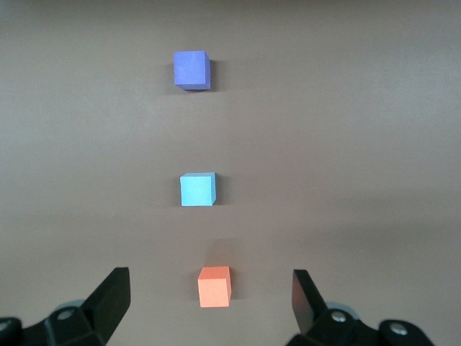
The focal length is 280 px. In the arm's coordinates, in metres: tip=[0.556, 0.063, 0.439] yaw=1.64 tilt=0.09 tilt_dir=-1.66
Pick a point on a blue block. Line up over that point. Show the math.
Blue block: at (192, 76)
Going straight down, the gripper lands at: (243, 181)
Error right in the picture: about -0.090 m
Error up in the picture: about 0.206 m
Picture right, in the arm's axes = (cos(yaw), sin(yaw)) = (cos(1.64), sin(1.64)) = (-0.069, 0.998)
Picture up, in the arm's axes = (-sin(yaw), cos(yaw)) = (-0.998, -0.069)
Move = error right * picture right + error up * picture up = -0.090 * (-0.069, 0.998) + 0.206 * (-0.998, -0.069) = (-0.199, -0.104) m
Goal = tip + move = (0.556, 0.063) + (-0.199, -0.104) = (0.357, -0.041) m
Distance to move = sqrt((-0.199)^2 + (-0.104)^2) = 0.225 m
Lined up already (within 0.02 m)? 0.225 >= 0.02, so no
